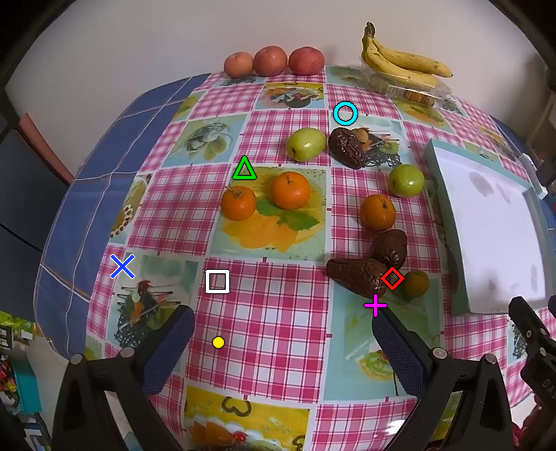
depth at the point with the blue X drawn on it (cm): 21.2
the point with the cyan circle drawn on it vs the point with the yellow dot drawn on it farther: point with the cyan circle drawn on it
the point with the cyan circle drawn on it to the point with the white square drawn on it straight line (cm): 30.2
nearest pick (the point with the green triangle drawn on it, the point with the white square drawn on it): point with the white square drawn on it
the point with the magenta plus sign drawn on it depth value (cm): 17.4
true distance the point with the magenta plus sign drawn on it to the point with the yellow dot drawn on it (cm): 14.6
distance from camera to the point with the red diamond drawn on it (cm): 18.3
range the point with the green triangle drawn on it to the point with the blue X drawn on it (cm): 20.1
